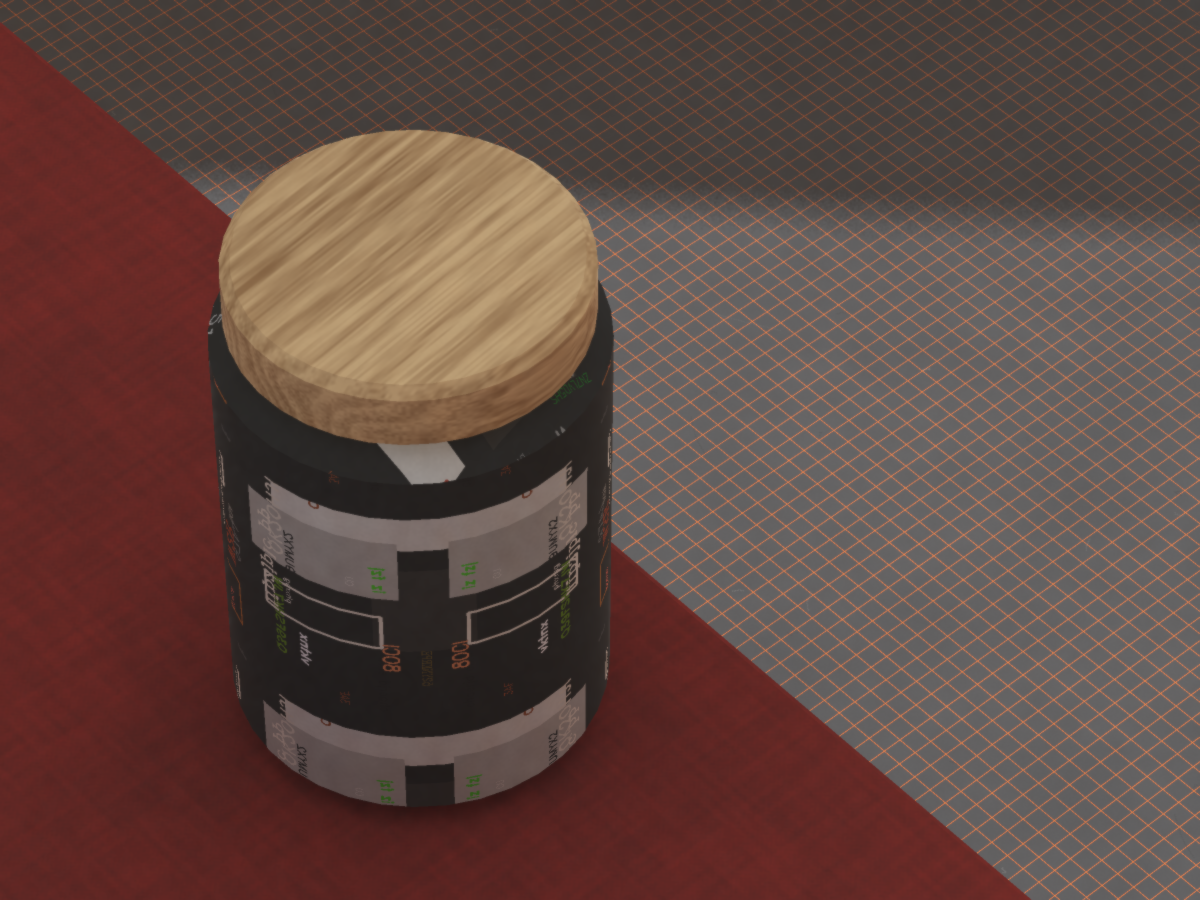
From the camera's viewpoint, the farther of pixel column 623, row 538 and pixel column 305, row 446 is pixel column 623, row 538.
The vector from the jar seen at column 414, row 466 to pixel column 324, row 323 has a length of 29 millimetres.
Measured point to point, pixel column 570, row 685 and pixel column 315, row 846 are 57 millimetres apart.
The distance between the lens and the jar seen at column 414, row 466 is 830 millimetres.
